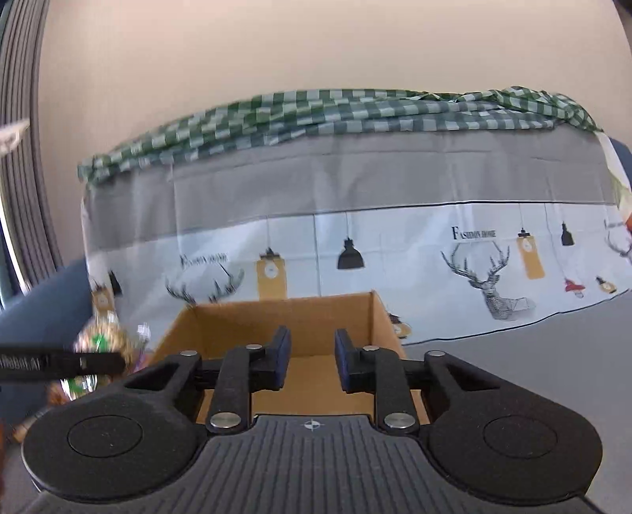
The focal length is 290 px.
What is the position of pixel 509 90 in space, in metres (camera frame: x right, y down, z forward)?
(0.592, -0.524, 0.622)

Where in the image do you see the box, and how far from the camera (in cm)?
[284,316], 41.0 cm

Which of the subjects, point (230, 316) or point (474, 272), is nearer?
point (230, 316)

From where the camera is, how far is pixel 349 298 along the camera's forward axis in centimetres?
39.9

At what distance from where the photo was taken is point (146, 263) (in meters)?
0.618

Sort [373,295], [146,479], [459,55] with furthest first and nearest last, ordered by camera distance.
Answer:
[459,55] > [373,295] > [146,479]

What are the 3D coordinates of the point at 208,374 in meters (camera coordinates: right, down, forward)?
(-0.033, 0.035, 0.086)

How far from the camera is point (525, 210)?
0.588 metres

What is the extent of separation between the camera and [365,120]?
580 mm

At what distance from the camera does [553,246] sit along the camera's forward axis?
568 mm

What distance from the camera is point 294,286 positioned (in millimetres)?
611

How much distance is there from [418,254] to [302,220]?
25.4cm

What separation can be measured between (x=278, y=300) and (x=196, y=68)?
73.2 cm

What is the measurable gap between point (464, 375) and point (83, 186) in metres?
0.837

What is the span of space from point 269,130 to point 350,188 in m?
0.215

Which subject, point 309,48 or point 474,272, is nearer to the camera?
point 474,272

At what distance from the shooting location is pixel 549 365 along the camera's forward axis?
341 mm

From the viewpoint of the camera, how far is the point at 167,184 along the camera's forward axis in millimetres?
608
